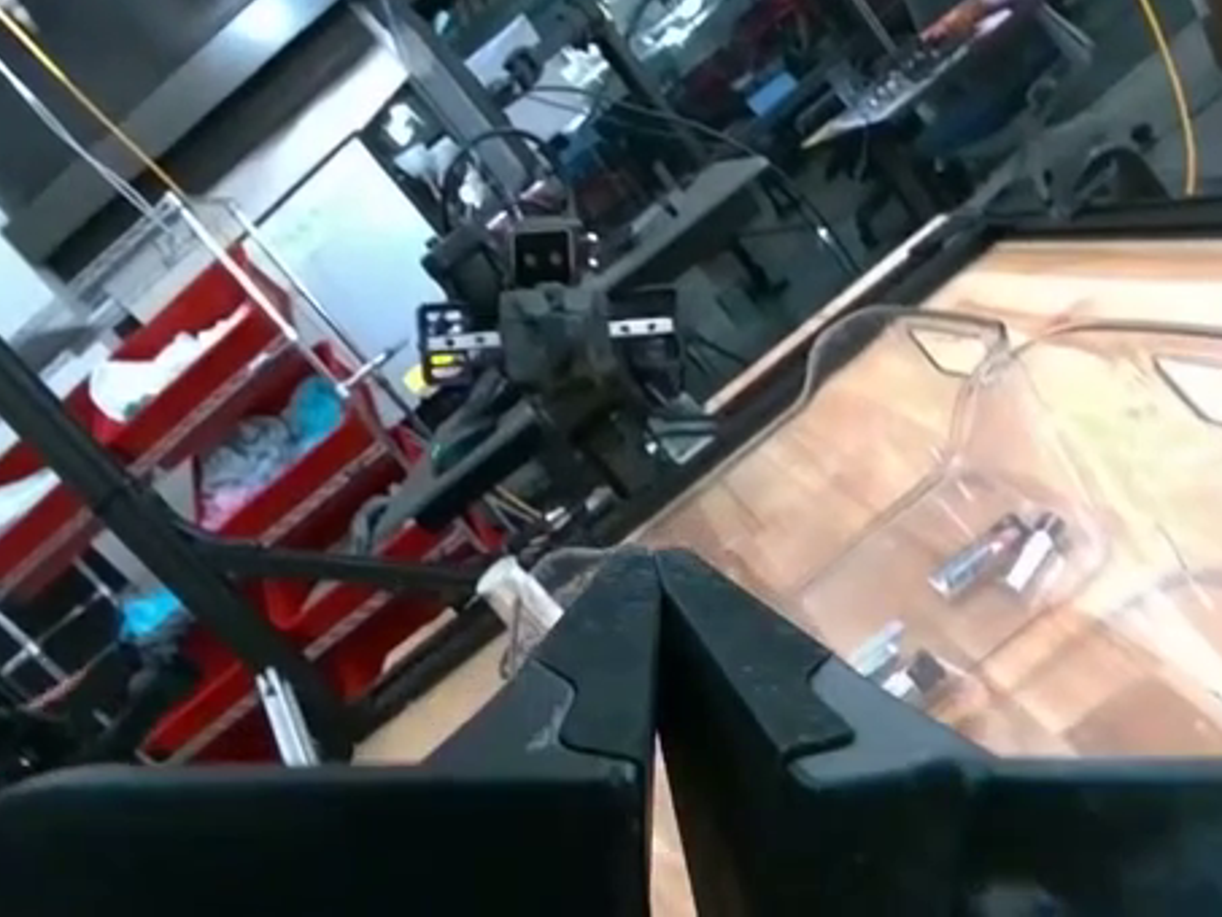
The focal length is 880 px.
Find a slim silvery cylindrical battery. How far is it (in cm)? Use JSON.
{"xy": [977, 556], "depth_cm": 42.1}
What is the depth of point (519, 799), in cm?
3.4
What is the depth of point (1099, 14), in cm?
273.2
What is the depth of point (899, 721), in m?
0.063
